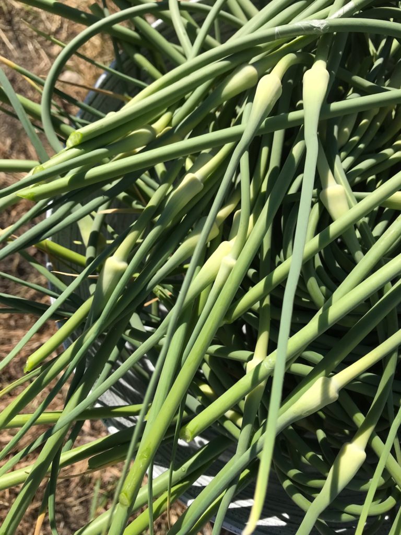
[request] So how far away from us is the swollen bud sheath at 107,282 in this picture?
[reply] 15.4 in, roughly.
